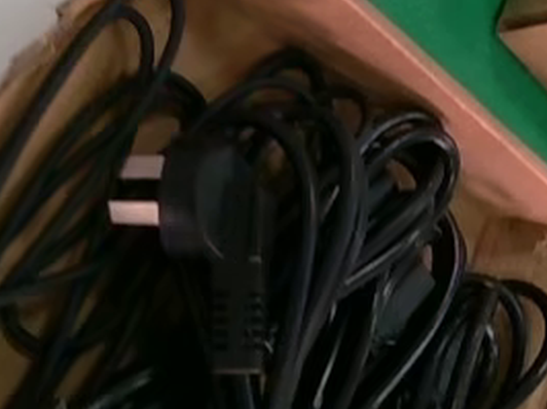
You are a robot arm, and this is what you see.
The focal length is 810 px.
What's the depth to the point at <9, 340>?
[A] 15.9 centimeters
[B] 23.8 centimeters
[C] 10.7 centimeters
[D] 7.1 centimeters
B
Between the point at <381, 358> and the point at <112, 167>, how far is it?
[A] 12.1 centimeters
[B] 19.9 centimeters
A
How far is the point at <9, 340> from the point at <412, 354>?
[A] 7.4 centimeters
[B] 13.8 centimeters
B
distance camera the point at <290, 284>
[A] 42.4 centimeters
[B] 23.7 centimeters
B
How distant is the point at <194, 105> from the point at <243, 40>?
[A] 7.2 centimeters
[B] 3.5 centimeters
B
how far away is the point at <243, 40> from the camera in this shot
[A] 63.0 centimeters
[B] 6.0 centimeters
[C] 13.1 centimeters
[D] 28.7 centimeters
D
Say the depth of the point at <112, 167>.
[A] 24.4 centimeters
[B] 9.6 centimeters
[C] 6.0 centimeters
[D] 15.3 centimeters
A
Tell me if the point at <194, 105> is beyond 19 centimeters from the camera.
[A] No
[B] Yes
B
